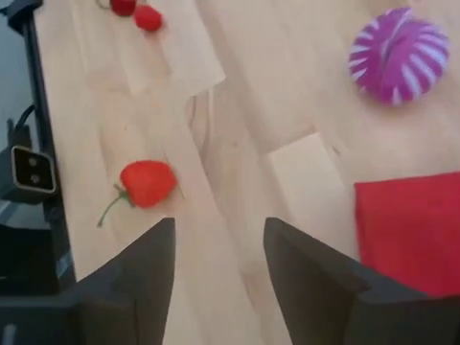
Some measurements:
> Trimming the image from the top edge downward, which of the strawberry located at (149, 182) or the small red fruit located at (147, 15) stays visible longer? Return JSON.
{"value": "the strawberry"}
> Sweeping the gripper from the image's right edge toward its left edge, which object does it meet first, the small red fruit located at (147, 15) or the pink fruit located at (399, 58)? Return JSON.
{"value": "the pink fruit"}
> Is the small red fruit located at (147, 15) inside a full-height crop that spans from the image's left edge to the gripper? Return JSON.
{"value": "yes"}
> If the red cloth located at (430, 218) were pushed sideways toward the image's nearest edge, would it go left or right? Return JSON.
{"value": "right"}
